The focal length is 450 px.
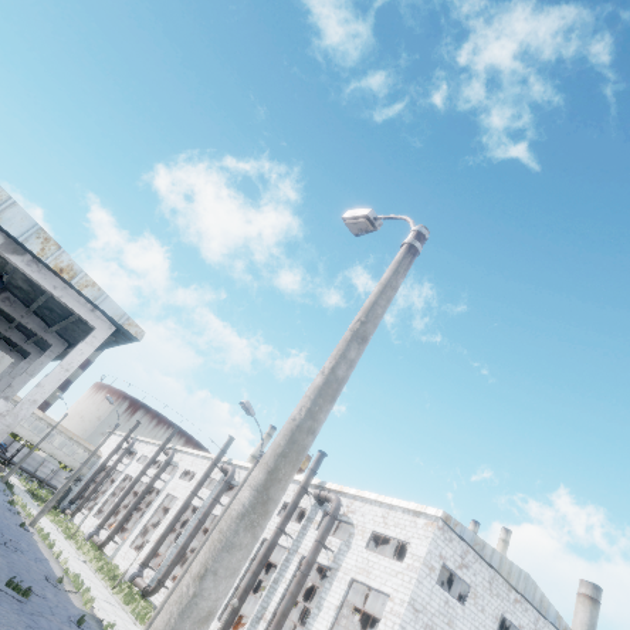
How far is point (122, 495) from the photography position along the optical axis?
49.6m

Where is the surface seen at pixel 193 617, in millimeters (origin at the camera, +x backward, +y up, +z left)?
(-3736, -2361, 907)

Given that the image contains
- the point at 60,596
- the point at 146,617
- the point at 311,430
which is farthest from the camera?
the point at 146,617

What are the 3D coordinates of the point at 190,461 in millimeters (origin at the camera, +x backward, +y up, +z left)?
(-47437, -14609, 11898)

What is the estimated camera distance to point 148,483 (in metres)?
47.4

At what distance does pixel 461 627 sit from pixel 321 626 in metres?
7.23

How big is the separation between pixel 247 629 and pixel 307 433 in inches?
1102

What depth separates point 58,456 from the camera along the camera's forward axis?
64.9 meters

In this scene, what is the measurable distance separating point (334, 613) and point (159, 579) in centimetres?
1624

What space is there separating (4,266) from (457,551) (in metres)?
23.9

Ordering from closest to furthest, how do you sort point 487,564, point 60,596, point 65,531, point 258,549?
point 60,596
point 487,564
point 258,549
point 65,531

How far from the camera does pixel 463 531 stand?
23.5 meters

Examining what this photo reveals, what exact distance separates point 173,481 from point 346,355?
46.7 m

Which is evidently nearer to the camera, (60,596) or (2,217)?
(2,217)

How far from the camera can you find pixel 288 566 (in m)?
28.0

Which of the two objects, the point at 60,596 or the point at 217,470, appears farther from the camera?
the point at 217,470

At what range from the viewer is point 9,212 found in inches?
501

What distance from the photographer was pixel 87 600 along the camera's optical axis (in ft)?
77.8

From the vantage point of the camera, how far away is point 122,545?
44.4m

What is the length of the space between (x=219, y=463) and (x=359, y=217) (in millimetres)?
39372

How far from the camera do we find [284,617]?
79.4 ft

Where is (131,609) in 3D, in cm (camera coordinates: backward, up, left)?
(-2922, -1766, 1071)
